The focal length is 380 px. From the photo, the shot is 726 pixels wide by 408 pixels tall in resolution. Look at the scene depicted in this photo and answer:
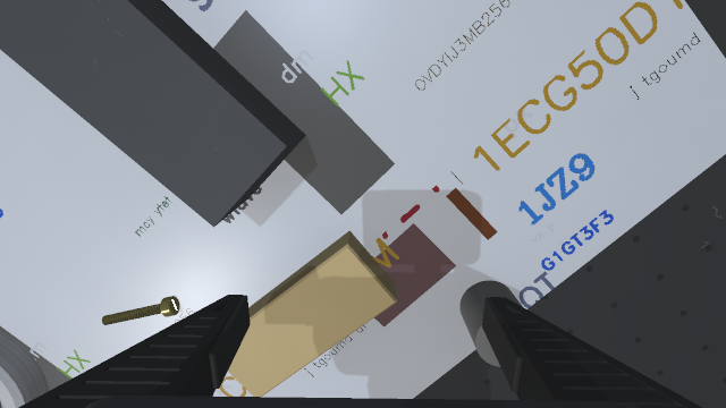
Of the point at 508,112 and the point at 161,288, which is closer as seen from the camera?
the point at 508,112

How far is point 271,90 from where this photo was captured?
20.0cm

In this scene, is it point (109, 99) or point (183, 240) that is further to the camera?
point (183, 240)

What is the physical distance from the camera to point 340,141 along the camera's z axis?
207mm

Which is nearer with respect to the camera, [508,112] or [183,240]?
[508,112]

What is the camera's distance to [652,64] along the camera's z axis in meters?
0.195

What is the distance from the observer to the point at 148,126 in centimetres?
15.5

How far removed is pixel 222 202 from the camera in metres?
0.163

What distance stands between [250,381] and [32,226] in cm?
15.5

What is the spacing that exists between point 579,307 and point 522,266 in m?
0.046

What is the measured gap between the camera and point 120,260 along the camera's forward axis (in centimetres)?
22.6

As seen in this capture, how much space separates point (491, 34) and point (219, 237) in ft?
0.602

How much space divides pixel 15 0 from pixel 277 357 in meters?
0.196

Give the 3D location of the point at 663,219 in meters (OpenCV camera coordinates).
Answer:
(0.170, 0.009, 0.217)

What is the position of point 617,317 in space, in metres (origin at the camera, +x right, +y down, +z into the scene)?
(0.155, 0.069, 0.233)

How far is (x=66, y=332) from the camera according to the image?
24.0 centimetres

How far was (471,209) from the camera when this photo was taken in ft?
0.708
